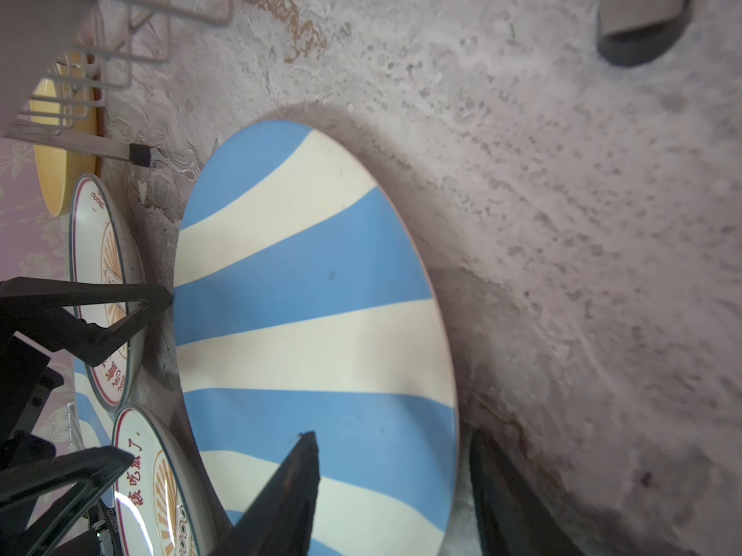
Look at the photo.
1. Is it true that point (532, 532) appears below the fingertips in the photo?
Yes.
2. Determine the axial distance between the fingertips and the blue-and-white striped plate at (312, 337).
In the pointing direction, the distance still to close between the jaws and the blue-and-white striped plate at (312, 337) is 4.3 cm.
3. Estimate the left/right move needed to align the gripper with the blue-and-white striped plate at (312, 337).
Taken left-right from the claw, the blue-and-white striped plate at (312, 337) is located 3.2 cm left.
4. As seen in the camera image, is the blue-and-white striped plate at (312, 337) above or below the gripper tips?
The blue-and-white striped plate at (312, 337) appears above the gripper tips in the camera image.
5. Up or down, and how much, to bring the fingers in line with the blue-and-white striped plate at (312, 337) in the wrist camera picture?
In the wrist view, the vertical jog that puts the tool tip in line with the blue-and-white striped plate at (312, 337) is 0.6 cm up.
